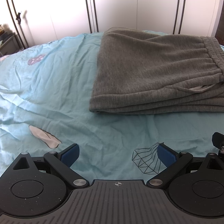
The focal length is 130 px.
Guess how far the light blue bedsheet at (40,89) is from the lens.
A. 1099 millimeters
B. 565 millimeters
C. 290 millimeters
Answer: C
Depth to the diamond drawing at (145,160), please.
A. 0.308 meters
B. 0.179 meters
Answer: B
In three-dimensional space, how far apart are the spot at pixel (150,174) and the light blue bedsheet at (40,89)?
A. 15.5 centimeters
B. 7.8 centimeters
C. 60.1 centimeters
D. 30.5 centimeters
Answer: D
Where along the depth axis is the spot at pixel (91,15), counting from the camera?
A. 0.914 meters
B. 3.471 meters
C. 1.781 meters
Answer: A
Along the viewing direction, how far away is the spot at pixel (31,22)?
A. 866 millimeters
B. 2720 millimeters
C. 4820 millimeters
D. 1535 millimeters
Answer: A
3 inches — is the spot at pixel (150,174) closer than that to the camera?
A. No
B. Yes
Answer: A
